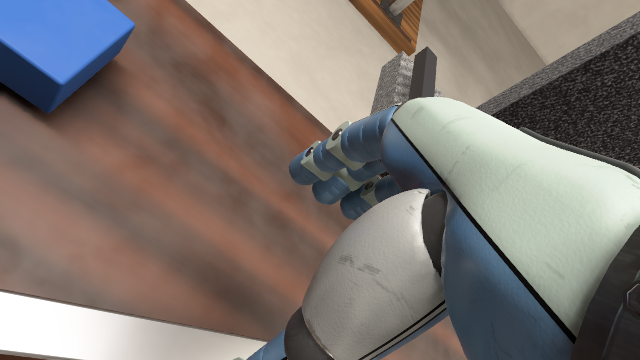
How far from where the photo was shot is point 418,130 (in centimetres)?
9.8

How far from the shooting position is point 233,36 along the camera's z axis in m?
1.603

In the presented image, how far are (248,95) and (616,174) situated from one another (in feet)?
1.048

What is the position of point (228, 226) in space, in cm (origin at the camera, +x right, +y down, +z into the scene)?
(-6.2, 3.1, 28.6)

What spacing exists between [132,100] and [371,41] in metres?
2.306

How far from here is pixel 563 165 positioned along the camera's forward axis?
6.5 cm

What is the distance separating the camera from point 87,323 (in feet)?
0.607

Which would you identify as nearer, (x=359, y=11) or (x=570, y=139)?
(x=570, y=139)

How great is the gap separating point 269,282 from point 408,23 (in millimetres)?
2699

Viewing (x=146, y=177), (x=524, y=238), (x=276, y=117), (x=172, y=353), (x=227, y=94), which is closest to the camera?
(x=524, y=238)

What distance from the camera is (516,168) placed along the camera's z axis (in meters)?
0.067

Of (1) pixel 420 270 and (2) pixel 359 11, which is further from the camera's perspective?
(2) pixel 359 11

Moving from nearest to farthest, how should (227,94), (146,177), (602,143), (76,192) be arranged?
(76,192), (146,177), (227,94), (602,143)

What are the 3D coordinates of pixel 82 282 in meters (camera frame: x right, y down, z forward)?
(-0.119, 0.051, 0.212)

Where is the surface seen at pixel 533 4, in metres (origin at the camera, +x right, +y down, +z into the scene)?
(2.837, -2.332, 5.635)

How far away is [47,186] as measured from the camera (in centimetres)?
22.0

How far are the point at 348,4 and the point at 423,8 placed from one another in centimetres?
118.1

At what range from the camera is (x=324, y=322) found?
3.34 inches

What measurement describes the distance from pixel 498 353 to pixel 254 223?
25.3 cm

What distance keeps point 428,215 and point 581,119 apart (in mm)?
732

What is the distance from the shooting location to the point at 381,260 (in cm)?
7.7

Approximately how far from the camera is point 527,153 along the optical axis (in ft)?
0.233

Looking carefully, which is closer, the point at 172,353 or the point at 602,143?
the point at 172,353
